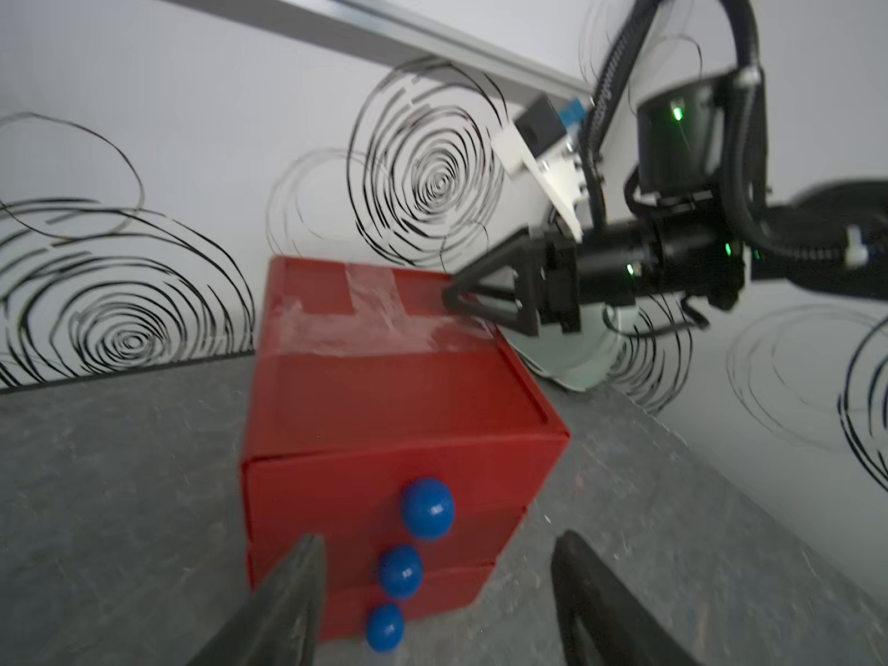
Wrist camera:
Q1. Work out how far the blue knob at (427,498) is from the camera's viewpoint.
A) 42.3 centimetres B) 20.2 centimetres
A1. B

